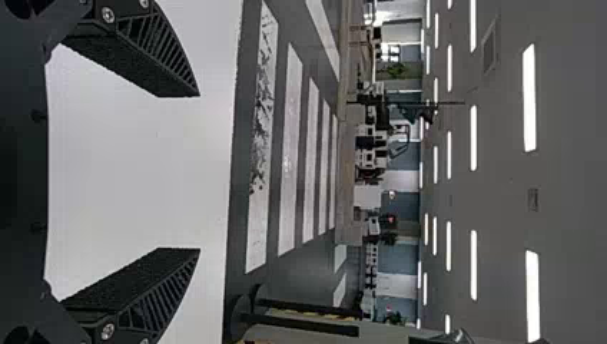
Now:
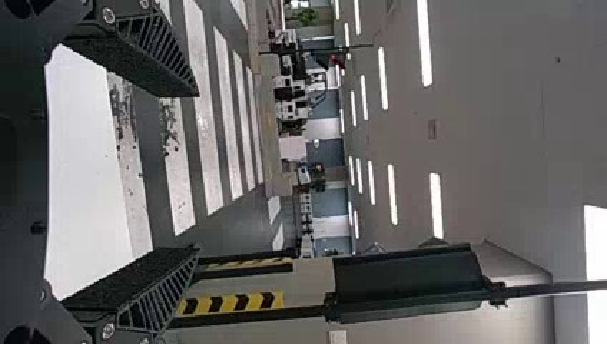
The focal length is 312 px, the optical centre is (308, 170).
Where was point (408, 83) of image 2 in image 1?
[505, 146]
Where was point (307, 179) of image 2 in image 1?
[376, 230]
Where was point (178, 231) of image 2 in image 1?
[249, 268]
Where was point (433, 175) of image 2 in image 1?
[529, 254]
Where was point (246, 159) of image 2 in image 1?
[321, 204]
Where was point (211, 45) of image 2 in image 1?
[305, 94]
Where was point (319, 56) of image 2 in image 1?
[406, 110]
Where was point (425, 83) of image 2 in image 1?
[527, 148]
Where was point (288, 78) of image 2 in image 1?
[371, 127]
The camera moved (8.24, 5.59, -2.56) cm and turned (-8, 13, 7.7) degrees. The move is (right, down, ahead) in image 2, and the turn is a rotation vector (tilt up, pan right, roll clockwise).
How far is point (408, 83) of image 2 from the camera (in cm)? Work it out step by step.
Same point in image 1: (505, 146)
Lens distortion: small
Corrected for the turn = (505, 146) rotated by (8, -13, -7.7) degrees = (413, 86)
Parallax in x = 413 - 408 = 5 px, too small to triangulate
Estimated depth ~ 485.2 cm
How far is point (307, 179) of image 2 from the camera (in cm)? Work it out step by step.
Same point in image 1: (376, 230)
Lens distortion: small
Corrected for the turn = (376, 230) rotated by (8, -13, -7.7) degrees = (308, 180)
Parallax in x = 308 - 307 = 1 px, too small to triangulate
Estimated depth ~ 1359.5 cm
